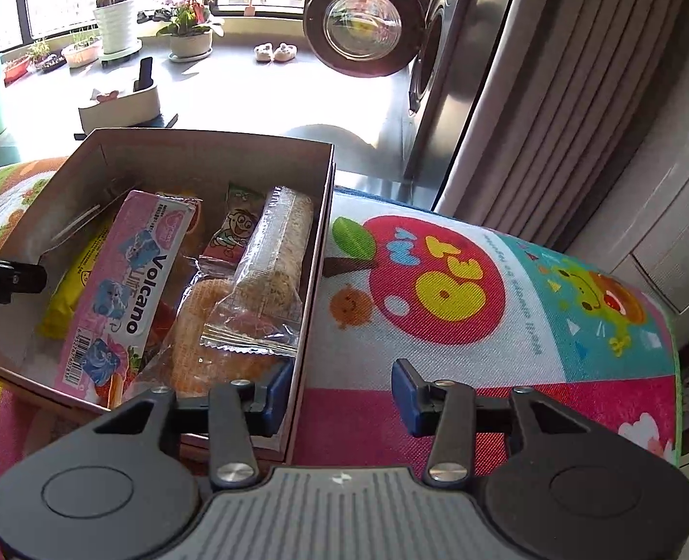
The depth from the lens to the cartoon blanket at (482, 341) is 23.7 centimetres.
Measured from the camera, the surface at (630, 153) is 47.5 centimetres away.
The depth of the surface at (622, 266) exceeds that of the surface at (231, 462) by 41.5 centimetres.
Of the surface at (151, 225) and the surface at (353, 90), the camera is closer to the surface at (151, 225).
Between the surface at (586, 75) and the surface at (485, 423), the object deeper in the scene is the surface at (586, 75).
